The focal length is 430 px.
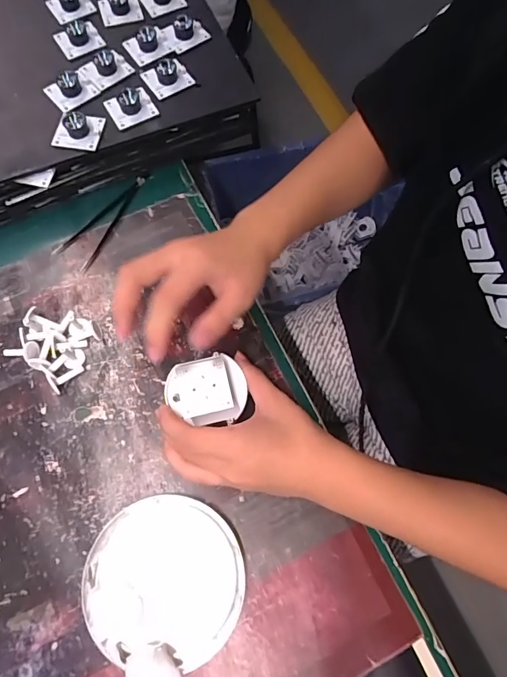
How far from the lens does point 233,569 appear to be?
1.193 ft

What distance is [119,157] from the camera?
0.444 m

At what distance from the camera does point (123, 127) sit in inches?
16.92

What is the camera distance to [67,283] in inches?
17.22

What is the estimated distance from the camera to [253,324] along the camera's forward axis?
431 millimetres

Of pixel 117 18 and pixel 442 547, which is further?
pixel 117 18

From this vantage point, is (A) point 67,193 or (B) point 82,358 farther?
(A) point 67,193

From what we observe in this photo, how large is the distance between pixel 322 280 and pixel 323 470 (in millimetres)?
909

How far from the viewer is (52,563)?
1.182 ft

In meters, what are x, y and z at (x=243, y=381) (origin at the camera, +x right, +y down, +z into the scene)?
(-0.009, 0.038, 0.380)

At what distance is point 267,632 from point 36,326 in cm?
34.3

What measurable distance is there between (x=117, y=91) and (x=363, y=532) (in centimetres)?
49.8

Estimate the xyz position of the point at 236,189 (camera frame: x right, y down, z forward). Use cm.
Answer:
(-4.3, -38.8, 111.1)

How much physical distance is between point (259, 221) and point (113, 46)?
277 millimetres

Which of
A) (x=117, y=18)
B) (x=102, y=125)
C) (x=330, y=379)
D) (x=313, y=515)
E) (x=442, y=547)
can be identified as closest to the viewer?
(x=442, y=547)

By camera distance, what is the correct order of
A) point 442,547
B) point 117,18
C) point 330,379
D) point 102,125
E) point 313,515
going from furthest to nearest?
1. point 330,379
2. point 117,18
3. point 102,125
4. point 313,515
5. point 442,547

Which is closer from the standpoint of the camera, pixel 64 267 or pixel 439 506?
pixel 439 506

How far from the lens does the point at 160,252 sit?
345 mm

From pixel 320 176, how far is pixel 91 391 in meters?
0.308

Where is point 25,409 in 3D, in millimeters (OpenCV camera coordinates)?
(-213, 67, 398)

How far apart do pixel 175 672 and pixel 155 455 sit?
0.165m

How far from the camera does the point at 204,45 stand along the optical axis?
1.548ft

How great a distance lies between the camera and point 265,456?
335 mm
